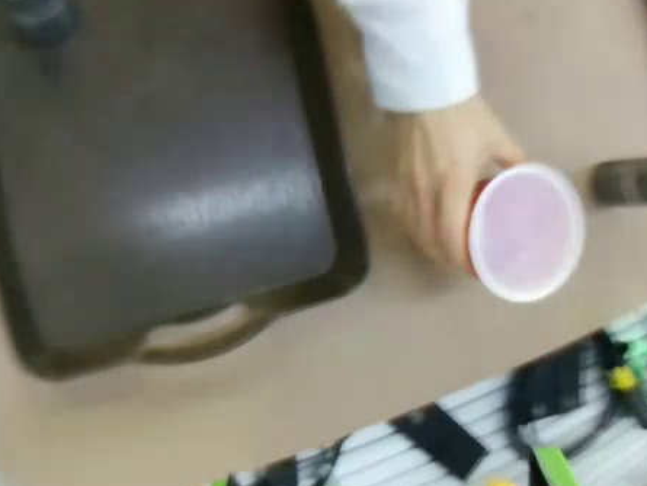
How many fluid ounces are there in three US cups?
There are 24 US fluid ounces in three US cups.
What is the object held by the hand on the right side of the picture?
A cup with a white rim.
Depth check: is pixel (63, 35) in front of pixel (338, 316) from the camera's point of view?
yep
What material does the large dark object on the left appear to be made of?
It appears to be plastic.
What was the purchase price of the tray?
The photo cannot show that.
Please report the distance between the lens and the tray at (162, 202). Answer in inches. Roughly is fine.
15
